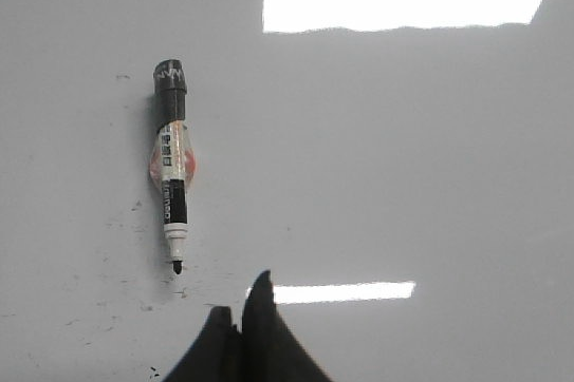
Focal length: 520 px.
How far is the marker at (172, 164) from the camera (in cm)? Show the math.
Physical span ≈ 13.1 cm
Opposite edges: (172, 59), (172, 263)
Span in pixels = 263 - 59 = 204 px
Depth = focal length × physical span / span in pixels = 520 × 13.1 / 204 = 33.4 cm
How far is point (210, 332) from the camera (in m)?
0.109
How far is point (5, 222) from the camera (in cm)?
33.4
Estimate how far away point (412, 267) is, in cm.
34.6
